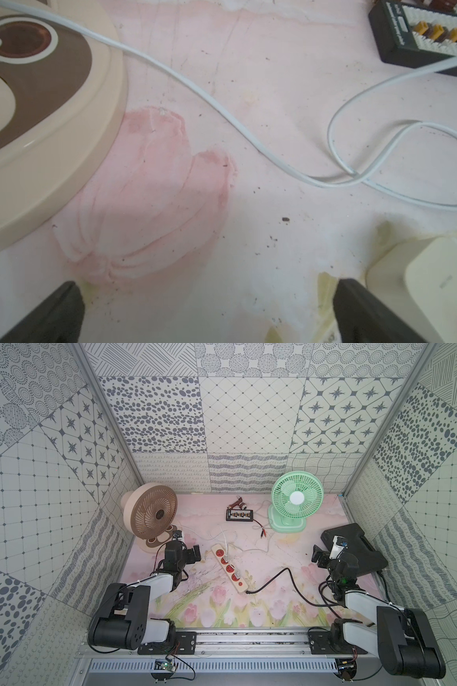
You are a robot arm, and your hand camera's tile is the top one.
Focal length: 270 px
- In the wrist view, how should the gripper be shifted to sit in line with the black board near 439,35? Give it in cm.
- 22.0 centimeters right and 6.0 centimeters up.
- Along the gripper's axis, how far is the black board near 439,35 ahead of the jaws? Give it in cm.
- Something like 20.9 centimeters.
